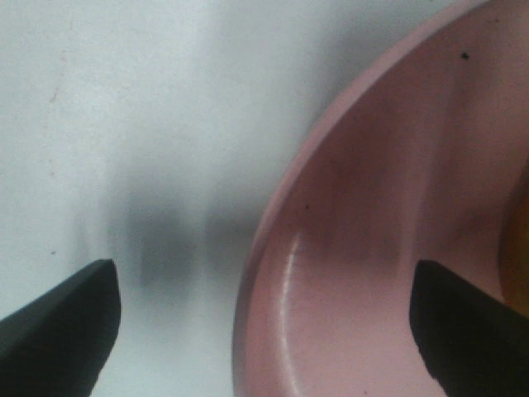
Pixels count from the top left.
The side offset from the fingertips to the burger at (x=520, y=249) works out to 76 mm to the right.
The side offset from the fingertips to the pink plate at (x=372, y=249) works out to 35 mm to the right.
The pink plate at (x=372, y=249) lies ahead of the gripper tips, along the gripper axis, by 16 mm.
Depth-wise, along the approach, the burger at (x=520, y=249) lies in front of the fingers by 6 mm.
